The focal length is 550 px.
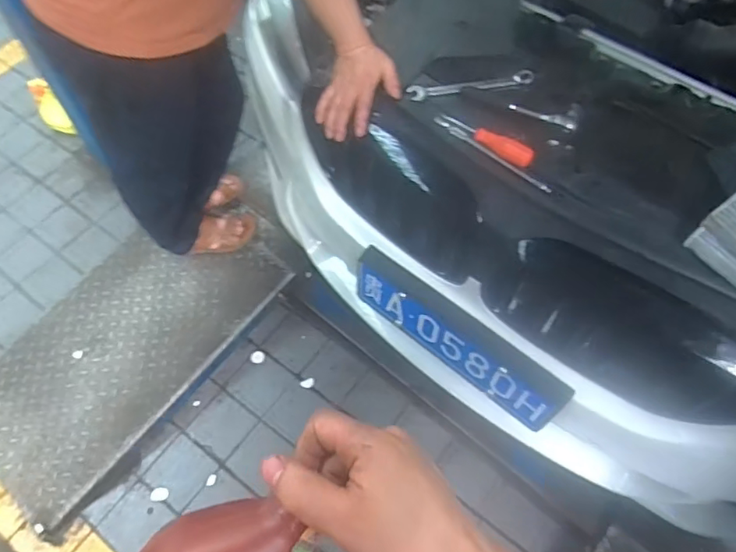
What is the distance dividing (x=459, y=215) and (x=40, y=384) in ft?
4.269

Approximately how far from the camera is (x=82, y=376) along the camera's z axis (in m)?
1.519

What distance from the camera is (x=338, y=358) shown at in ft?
5.329

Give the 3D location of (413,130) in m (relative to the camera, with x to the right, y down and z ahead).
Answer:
(0.073, -0.234, 0.880)

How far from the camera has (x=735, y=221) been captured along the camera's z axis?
0.711m

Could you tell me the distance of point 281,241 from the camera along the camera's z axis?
1647 millimetres

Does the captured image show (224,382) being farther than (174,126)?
Yes

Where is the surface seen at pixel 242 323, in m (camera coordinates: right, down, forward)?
(-0.352, 0.133, 1.538)

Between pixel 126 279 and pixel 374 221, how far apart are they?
0.952 meters

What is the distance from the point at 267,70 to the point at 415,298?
2.053ft

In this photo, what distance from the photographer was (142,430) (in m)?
1.472

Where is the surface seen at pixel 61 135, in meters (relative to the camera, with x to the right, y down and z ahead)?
(-1.197, -0.549, 2.133)

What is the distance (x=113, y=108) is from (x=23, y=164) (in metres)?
1.237

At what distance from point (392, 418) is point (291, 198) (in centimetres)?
70.8

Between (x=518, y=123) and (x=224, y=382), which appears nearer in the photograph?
(x=518, y=123)

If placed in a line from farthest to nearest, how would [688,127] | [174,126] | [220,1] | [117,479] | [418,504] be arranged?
[117,479] > [174,126] > [220,1] > [688,127] > [418,504]

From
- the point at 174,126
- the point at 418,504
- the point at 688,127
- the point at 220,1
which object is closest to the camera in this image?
the point at 418,504

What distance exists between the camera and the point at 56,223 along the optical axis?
1.872m

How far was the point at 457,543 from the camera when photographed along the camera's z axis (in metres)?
0.321

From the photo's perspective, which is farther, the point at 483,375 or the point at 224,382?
the point at 224,382

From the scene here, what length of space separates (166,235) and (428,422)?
0.890 metres

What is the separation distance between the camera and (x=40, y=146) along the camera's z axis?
2068 millimetres

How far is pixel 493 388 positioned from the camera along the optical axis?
1.022 meters
